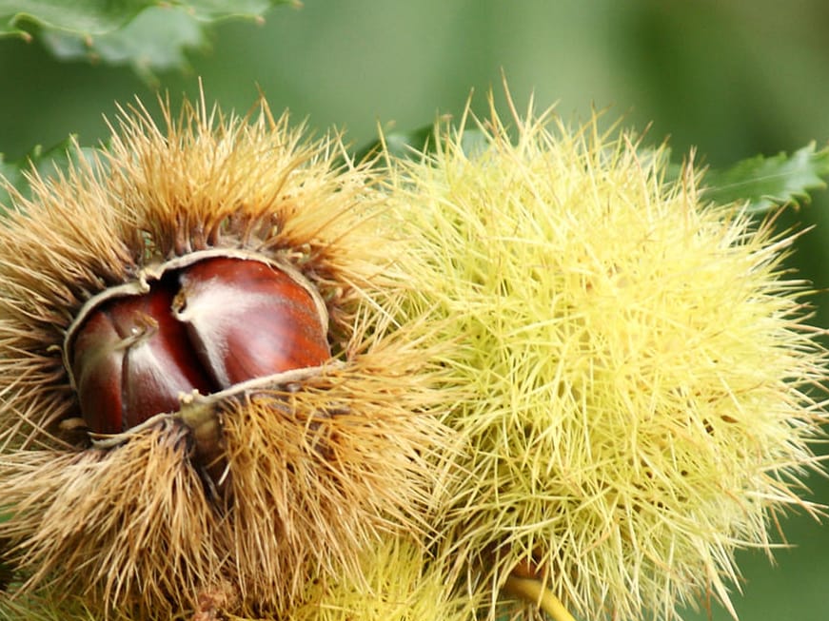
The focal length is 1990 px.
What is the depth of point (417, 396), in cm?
28.0
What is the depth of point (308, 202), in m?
0.29
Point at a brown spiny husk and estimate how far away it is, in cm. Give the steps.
Position in the image: (271, 432)
Edges: (165, 108), (215, 579)
Size in pixels = sqrt((215 - 165)^2 + (579 - 108)^2) = 474 px
Physical size: about 6.8 cm
Distance from the camera = focal length * physical size / size in pixels = 1990 * 6.8 / 474 = 28.5 cm
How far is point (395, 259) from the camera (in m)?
0.29
